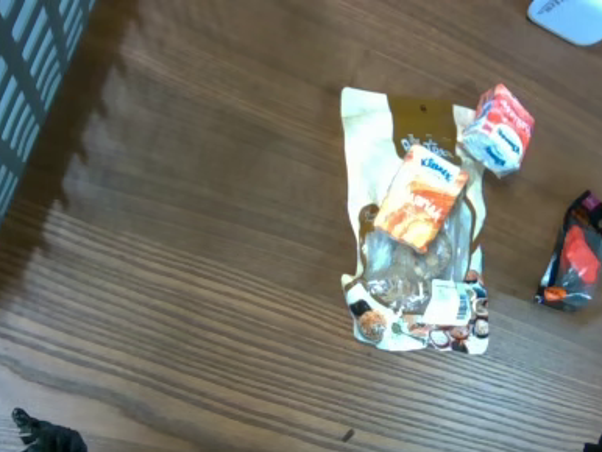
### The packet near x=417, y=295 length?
22.4 cm.

